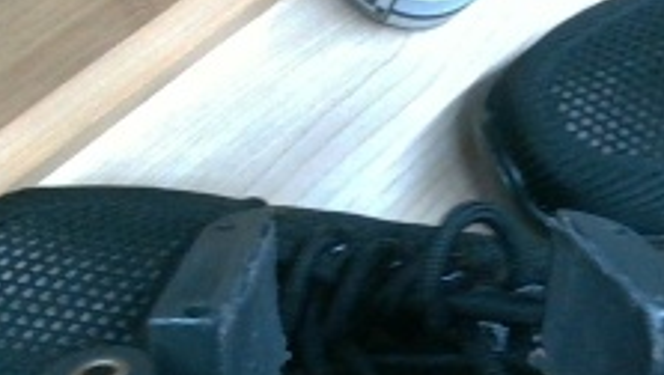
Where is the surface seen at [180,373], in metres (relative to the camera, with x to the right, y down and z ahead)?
(-0.018, 0.022, 0.074)

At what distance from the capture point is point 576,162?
7.61 inches

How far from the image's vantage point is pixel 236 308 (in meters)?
0.078

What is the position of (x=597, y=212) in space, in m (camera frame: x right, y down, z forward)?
(0.083, 0.008, 0.198)

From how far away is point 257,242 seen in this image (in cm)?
9.6

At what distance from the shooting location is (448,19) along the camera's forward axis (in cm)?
26.9

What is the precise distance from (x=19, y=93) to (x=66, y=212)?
0.305 ft

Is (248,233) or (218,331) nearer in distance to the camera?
(218,331)

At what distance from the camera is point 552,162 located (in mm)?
195

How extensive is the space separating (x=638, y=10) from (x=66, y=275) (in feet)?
0.634

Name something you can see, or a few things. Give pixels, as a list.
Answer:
- black mesh shoe [81, 287]

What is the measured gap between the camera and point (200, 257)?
9.1 centimetres

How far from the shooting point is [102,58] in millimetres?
251

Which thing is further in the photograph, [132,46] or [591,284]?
[132,46]

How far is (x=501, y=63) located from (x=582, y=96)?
70 millimetres

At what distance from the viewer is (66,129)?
239 mm

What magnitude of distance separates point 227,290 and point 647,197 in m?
0.159

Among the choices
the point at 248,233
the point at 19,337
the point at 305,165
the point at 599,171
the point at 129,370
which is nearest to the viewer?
the point at 129,370
